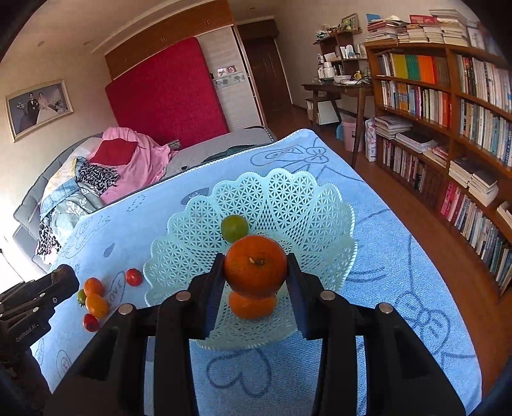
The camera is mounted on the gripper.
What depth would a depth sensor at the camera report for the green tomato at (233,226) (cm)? 23.3
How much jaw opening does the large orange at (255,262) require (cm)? 3.5
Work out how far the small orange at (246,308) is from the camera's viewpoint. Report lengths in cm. 14.7
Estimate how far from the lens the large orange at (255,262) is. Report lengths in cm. 10.2
